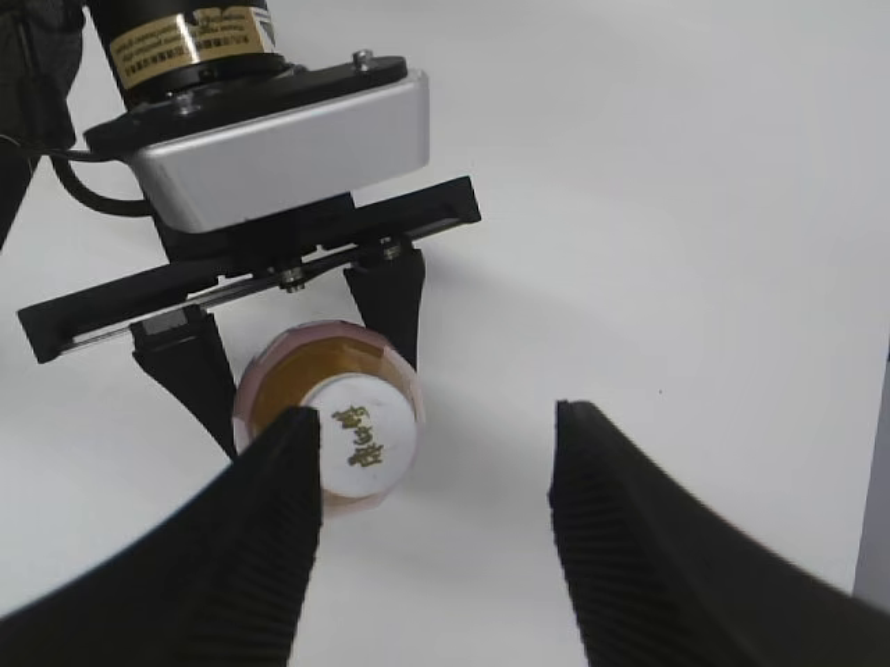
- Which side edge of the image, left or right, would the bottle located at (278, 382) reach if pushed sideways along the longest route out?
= right
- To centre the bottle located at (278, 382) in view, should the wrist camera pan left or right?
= left
